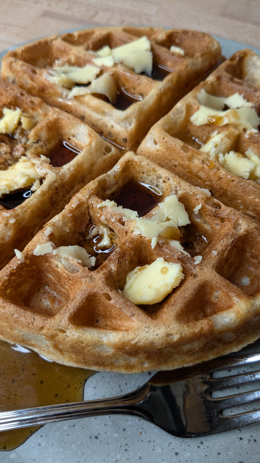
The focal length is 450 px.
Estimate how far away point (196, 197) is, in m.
0.229
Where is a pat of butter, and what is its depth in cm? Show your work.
Pixel: (226, 117)
Edges: (192, 116), (258, 118)
Apparent size = √((258 - 192)² + (118 - 116)²) = 66 px
Real size ≈ 3.8 cm
Distance = focal length × real size / apparent size = 450 × 3.8 / 66 = 25.9 cm
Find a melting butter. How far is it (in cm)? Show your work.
Pixel: (152, 282)
Edges: (123, 295), (182, 268)
Apparent size = √((182 - 123)² + (295 - 268)²) = 65 px
Real size ≈ 2.9 cm
Distance = focal length × real size / apparent size = 450 × 2.9 / 65 = 20.1 cm
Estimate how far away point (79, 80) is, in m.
0.286
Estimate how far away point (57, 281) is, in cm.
22.1
